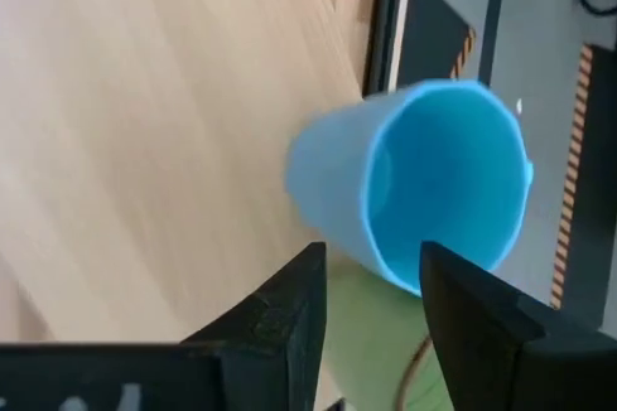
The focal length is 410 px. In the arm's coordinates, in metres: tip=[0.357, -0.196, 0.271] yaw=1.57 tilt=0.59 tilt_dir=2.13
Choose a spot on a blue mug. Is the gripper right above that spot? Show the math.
Blue mug: pixel (410, 167)
Going straight down, the gripper lands at: (238, 207)
Offset right in the image ≈ 0.091 m
Offset up in the image ≈ 0.022 m
Image right, in the arm's axes = (cos(yaw), sin(yaw)) = (cos(1.57), sin(1.57)) = (0.001, 1.000)
Image up, in the arm's axes = (-sin(yaw), cos(yaw)) = (-1.000, 0.001)
Move = offset right · image right + offset up · image up = 0.091 · (0.001, 1.000) + 0.022 · (-1.000, 0.001) = (-0.022, 0.091) m
New position = tip + move = (0.357, -0.196) + (-0.022, 0.091) = (0.335, -0.105) m
Length of the move = √((-0.022)² + 0.091²) = 0.094 m
Lined up (within 0.02 m)? 0.094 ≥ 0.02, so no
